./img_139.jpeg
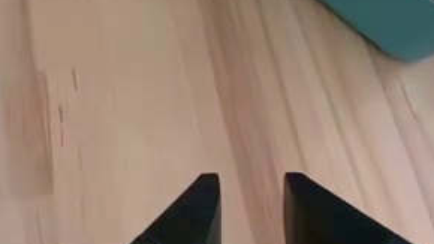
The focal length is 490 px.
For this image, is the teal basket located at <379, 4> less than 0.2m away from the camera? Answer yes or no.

no

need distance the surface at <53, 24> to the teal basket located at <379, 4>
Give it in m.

0.226

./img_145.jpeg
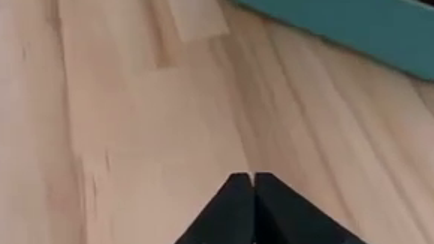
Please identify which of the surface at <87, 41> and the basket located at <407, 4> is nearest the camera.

basket located at <407, 4>

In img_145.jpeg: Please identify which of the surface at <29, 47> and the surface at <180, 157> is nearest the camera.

surface at <180, 157>

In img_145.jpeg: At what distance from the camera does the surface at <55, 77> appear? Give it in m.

0.366

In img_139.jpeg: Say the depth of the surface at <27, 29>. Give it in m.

0.285

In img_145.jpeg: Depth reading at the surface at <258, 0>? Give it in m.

0.395

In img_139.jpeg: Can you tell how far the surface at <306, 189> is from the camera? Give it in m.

0.097

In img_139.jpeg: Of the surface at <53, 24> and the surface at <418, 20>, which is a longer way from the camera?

surface at <418, 20>

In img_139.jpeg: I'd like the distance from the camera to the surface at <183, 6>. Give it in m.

0.335

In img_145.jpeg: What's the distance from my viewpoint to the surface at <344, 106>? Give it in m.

0.356

